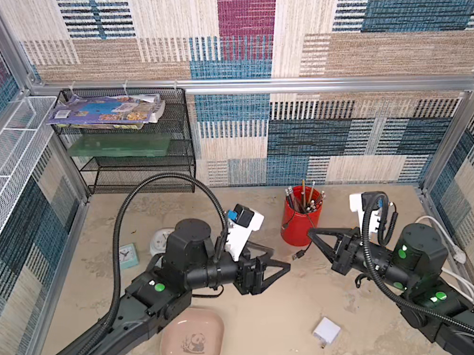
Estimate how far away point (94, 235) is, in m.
1.12
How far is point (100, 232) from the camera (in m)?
1.13
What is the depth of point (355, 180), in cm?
127.0
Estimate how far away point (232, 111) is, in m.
1.05
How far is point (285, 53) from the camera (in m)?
0.91
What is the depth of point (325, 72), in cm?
95.8
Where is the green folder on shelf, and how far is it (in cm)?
(86, 144), 101.5 cm
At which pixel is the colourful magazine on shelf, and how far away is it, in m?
(109, 109), 0.843 m
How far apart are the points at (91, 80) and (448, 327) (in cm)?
97.4
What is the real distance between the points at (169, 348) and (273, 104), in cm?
71.5
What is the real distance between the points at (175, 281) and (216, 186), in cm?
71.7
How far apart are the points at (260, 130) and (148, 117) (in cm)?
39.1
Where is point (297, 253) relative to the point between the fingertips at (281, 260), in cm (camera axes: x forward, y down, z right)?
2.5, -1.1, 3.5
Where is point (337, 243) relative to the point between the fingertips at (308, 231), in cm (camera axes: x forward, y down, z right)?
-3.9, 2.0, 4.6
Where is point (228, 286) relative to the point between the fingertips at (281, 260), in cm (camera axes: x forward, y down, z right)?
-4.0, 4.4, -10.0
